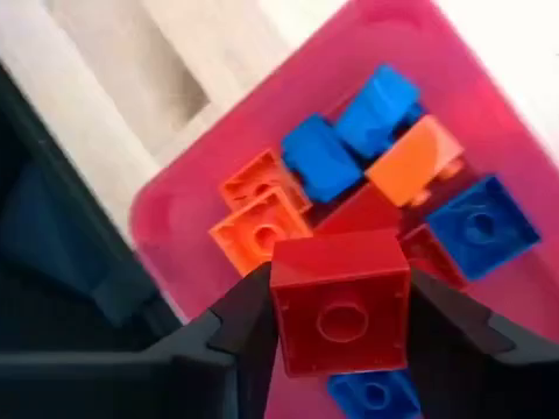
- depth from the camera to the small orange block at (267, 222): 15 cm
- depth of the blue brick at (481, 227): 14 cm
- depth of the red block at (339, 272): 9 cm
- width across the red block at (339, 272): 3 cm
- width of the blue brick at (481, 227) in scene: 3 cm
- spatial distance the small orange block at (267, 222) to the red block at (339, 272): 7 cm
